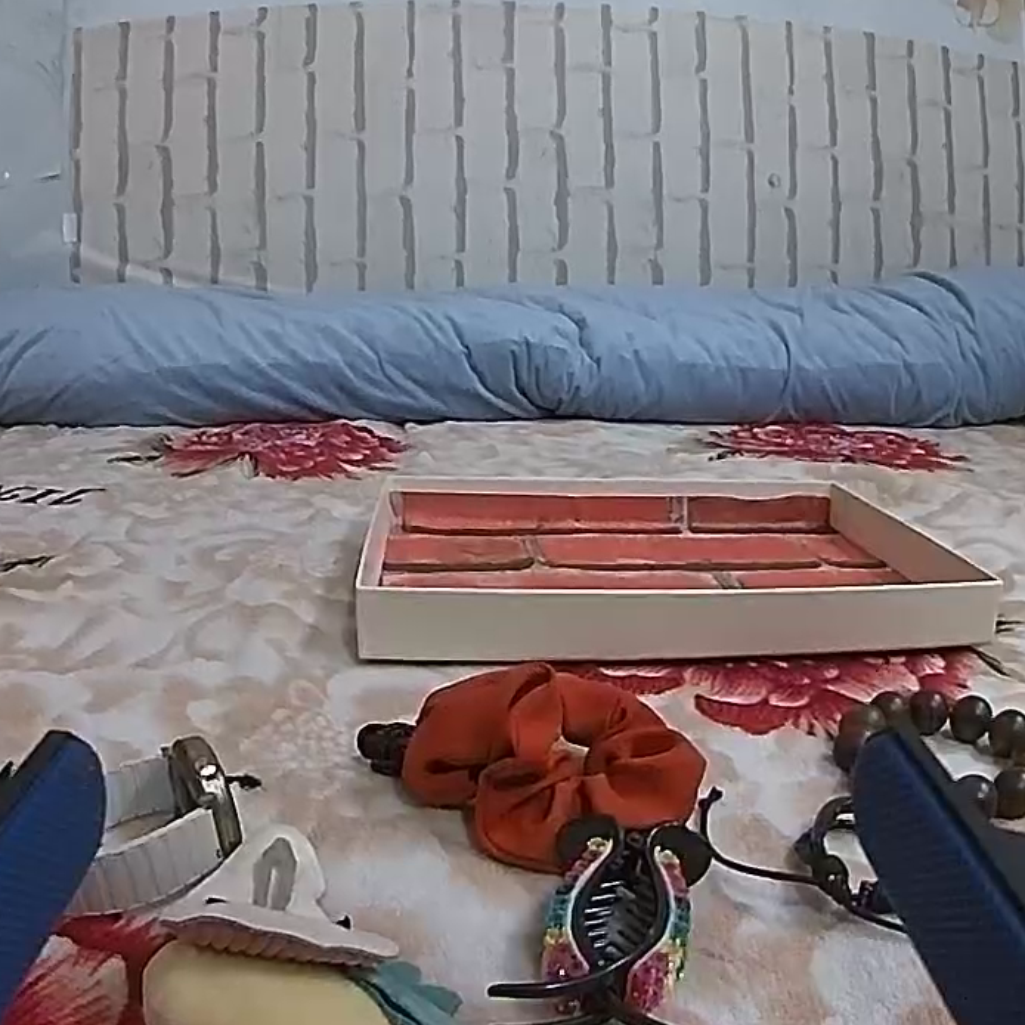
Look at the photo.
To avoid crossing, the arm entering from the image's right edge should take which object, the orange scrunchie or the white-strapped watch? the orange scrunchie
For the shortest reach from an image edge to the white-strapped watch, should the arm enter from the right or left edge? left
